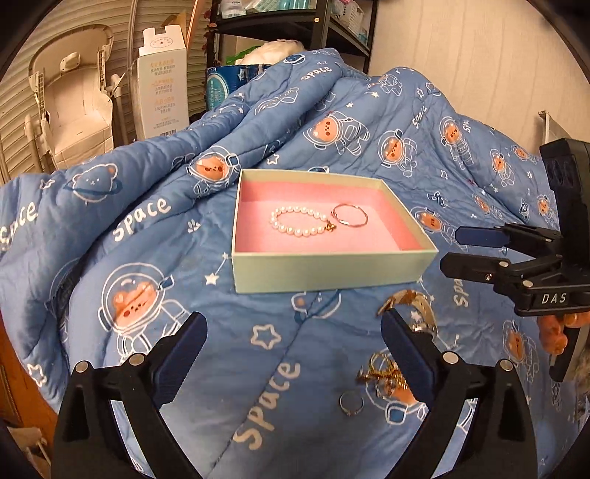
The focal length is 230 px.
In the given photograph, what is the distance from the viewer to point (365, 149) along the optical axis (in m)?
0.370

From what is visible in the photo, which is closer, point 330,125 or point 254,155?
point 254,155

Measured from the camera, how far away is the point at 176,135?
0.851 ft

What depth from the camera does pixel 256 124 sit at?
0.301 meters

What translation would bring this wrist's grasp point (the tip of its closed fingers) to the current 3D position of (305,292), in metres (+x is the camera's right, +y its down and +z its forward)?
(0.011, 0.006, 0.076)

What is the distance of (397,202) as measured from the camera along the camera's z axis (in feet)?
0.872

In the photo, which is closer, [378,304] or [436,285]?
[378,304]

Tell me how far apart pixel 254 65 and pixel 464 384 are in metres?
0.638

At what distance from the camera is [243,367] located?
0.473ft

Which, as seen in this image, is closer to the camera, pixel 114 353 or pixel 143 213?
pixel 114 353

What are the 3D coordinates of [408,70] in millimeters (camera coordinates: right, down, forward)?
(270, -419, 358)

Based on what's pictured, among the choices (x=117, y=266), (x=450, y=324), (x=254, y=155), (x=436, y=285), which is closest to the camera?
(x=117, y=266)

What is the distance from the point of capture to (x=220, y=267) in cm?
20.7

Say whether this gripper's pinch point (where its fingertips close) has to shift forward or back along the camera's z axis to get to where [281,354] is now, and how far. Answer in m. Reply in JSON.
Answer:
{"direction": "forward", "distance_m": 0.028}

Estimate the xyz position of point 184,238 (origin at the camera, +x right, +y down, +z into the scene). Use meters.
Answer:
(-0.118, -0.010, 0.222)

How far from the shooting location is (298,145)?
34.2cm

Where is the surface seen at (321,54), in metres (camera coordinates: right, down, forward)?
(0.064, -0.460, 0.387)

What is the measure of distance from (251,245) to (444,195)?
0.422 meters

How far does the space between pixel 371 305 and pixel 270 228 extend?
0.469 feet

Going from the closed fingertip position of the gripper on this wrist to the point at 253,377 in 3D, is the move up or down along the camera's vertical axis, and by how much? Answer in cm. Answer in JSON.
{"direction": "down", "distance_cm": 5.7}

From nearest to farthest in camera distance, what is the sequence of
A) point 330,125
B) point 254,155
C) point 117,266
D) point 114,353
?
1. point 114,353
2. point 117,266
3. point 254,155
4. point 330,125

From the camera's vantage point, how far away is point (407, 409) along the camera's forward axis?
0.415 ft

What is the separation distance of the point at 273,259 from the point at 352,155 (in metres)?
0.289

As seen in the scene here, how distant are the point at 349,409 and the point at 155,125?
1.947 ft

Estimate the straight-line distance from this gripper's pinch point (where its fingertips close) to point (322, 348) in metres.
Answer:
0.062

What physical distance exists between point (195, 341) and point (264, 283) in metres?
0.101

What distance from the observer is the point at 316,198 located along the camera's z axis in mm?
312
